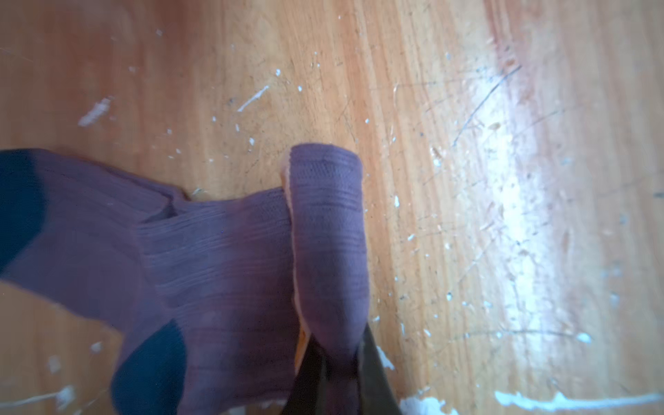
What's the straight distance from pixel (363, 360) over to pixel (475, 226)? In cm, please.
roughly 6.4cm
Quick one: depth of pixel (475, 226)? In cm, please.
roughly 9.4cm
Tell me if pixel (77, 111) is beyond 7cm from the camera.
yep
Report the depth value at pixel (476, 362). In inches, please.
roughly 3.7in
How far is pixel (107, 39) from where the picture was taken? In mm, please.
roughly 147mm
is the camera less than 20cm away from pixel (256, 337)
yep
